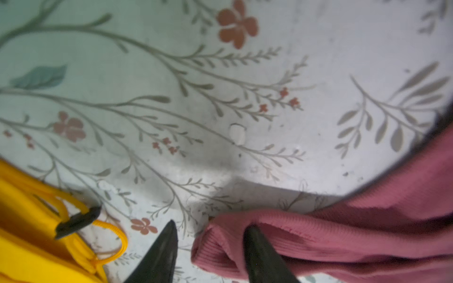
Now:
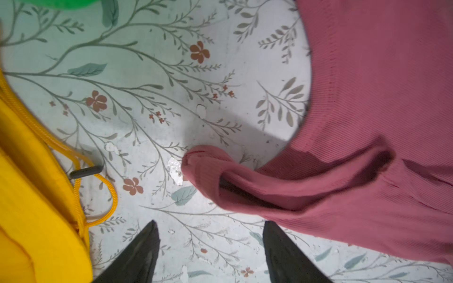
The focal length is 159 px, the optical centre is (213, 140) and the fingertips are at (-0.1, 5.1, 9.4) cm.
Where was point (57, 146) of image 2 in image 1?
[36, 189]
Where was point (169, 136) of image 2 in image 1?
[186, 171]
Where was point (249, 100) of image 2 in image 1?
[326, 111]
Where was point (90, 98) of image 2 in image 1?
[59, 123]
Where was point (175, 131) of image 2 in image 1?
[194, 163]
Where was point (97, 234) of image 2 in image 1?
[111, 266]
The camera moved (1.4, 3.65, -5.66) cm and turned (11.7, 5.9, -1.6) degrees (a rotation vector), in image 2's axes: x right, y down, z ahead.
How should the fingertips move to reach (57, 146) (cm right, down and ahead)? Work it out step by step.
Same point in image 1: (36, 189)
Lens distortion: small
Corrected for the turn = (36, 189) rotated by (-11.7, -5.9, 1.6) degrees = (-29, 231)
Disparity in x = -29 − 57 = -86 px
Pixels from centre = -29 − 213 = -242 px
Depth = (focal length × move right − pixels from centre × move ahead) / disparity = (159 × 1.4 − (-242) × (-5.66)) / (-86) = (222.6 − 1369.72) / (-86) = -1147.12 / (-86) = 13.3 cm
Right of the camera = (x − centre x) × depth / focal length = (57 − 213) × 13.3 / 159 = -13.0 cm
Down from the camera = (y − centre y) × depth / focal length = (146 − 140) × 13.3 / 159 = 0.5 cm
Offset = (right, down, depth) − fingertips = (-13.0, 0.5, 13.3) − (-0.1, 5.1, 9.4) = (-12.9, -4.6, 3.9) cm
Between the fingers? no
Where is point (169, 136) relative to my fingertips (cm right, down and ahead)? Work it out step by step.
Same point in image 1: (186, 171)
Lens distortion: small
Corrected for the turn = (186, 171) rotated by (-11.7, -5.9, 1.6) degrees = (165, 207)
Disparity in y = 207 − 136 = 71 px
Pixels from centre = 207 − 140 = 67 px
Depth = (focal length × move down − pixels from centre × move ahead) / disparity = (159 × 3.65 − 67 × (-5.66)) / 71 = (580.35 − (-379.22)) / 71 = 959.57 / 71 = 13.5 cm
Right of the camera = (x − centre x) × depth / focal length = (169 − 213) × 13.5 / 159 = -3.7 cm
Down from the camera = (y − centre y) × depth / focal length = (136 − 140) × 13.5 / 159 = -0.3 cm
Offset = (right, down, depth) − fingertips = (-3.7, -0.3, 13.5) − (-0.1, 5.1, 9.4) = (-3.6, -5.4, 4.1) cm
Between the fingers? no
